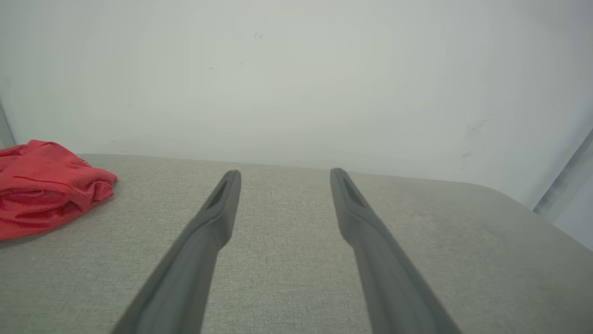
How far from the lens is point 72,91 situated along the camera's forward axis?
1.791 feet

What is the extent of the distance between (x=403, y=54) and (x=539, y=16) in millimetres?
447

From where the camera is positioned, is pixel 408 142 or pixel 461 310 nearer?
pixel 461 310

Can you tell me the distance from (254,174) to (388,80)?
46.6 cm

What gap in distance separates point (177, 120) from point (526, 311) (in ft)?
2.479

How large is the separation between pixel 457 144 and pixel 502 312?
642 mm

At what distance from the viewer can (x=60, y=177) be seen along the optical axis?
241mm

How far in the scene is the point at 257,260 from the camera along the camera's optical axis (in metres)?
0.258

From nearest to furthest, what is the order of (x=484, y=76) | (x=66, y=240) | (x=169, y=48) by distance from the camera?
(x=66, y=240), (x=169, y=48), (x=484, y=76)

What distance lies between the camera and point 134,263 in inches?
9.09

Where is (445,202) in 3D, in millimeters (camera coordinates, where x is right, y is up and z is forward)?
(306, -88, 454)

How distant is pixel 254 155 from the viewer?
0.680 m

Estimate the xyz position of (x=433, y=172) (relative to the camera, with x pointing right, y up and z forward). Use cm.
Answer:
(49.2, -4.4, 79.7)

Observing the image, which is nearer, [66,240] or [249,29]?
[66,240]

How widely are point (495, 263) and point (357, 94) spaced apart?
48.0cm

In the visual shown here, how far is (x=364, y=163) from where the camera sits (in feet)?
2.432

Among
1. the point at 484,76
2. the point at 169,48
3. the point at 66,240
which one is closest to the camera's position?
the point at 66,240

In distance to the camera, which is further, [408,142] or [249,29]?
[408,142]

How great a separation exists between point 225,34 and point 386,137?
1.759ft

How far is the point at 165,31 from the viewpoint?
1.694 feet

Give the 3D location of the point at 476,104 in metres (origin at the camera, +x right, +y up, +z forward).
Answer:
(0.578, 0.178, 0.704)

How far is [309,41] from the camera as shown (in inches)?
22.28

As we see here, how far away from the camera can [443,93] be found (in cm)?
67.5
